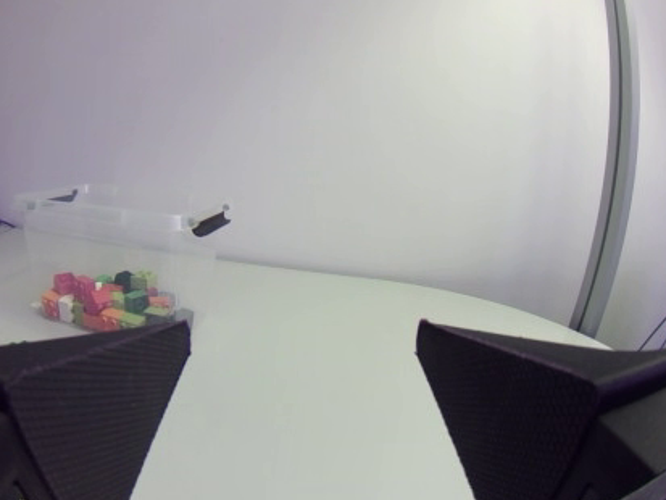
Is the container @ (113, 221) less than 240 mm away from where the picture was taken? Answer yes or no. -> no
please estimate depth for the spot at pixel (323, 275) -> about 797 mm
How much distance separates the camera from the spot at pixel (555, 160)? -> about 762 mm
Which is more close to camera, the spot at pixel (149, 221) or the spot at pixel (484, 73)? -> the spot at pixel (149, 221)
If you stretched a string from the spot at pixel (331, 381) straight to the spot at pixel (194, 73), how long would it be? -> about 694 mm
Out of the spot at pixel (194, 73) and the spot at pixel (331, 381), which is closer in? -> the spot at pixel (331, 381)
i need the depth for the spot at pixel (466, 125) -> about 745 mm
